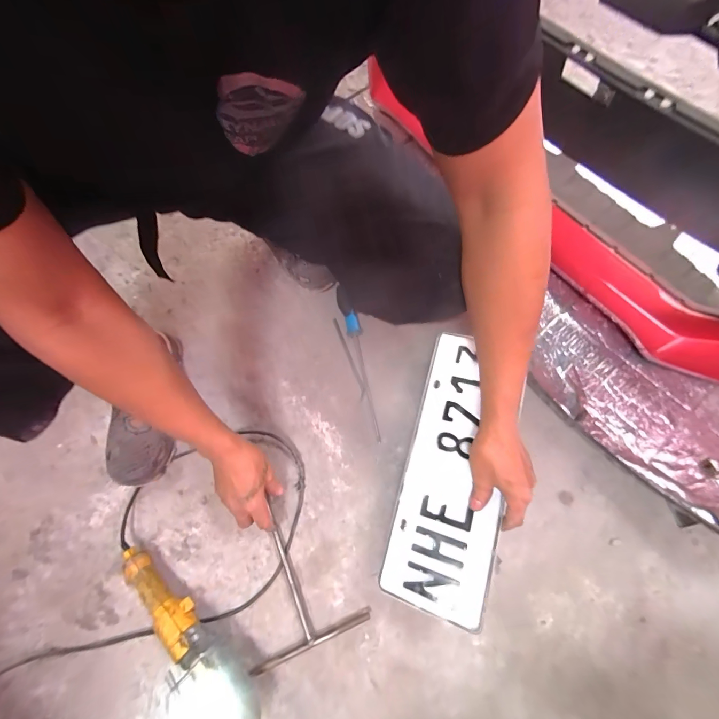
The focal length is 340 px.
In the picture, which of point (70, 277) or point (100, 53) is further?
point (100, 53)

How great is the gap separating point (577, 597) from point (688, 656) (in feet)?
0.507

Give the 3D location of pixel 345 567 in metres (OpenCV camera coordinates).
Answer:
(-0.022, 0.323, 0.521)

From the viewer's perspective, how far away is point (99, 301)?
316mm

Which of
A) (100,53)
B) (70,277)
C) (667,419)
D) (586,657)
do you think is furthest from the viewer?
(667,419)

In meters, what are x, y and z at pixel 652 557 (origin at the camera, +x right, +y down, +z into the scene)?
(0.441, 0.299, 0.505)

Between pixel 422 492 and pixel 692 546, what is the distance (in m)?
0.420

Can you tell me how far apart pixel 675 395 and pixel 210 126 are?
82.7 cm

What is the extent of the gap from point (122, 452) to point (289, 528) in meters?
0.299

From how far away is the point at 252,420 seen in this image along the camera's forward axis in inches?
23.48

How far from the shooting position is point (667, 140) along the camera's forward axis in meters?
0.369

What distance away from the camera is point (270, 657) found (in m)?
0.484

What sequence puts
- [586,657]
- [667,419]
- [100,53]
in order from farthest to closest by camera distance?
1. [667,419]
2. [586,657]
3. [100,53]

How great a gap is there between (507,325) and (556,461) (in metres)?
0.341

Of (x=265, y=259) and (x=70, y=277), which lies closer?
(x=70, y=277)

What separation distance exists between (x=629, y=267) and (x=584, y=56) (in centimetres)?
31.9

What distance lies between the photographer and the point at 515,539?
0.528 metres

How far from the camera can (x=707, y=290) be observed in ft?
2.000

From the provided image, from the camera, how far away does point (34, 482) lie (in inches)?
22.32

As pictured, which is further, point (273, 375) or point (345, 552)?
point (273, 375)

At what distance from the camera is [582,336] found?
0.604 m

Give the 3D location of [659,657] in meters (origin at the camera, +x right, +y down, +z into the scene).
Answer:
(0.418, 0.414, 0.466)

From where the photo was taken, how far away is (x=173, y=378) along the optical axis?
0.389 metres
